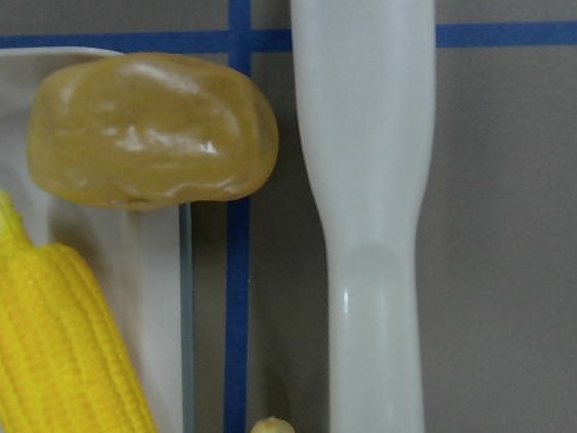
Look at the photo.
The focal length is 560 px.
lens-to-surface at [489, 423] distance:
0.225 m
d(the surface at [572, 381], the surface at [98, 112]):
0.208 m
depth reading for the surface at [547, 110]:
0.225 m
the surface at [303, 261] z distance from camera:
0.239 m
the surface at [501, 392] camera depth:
0.225 m
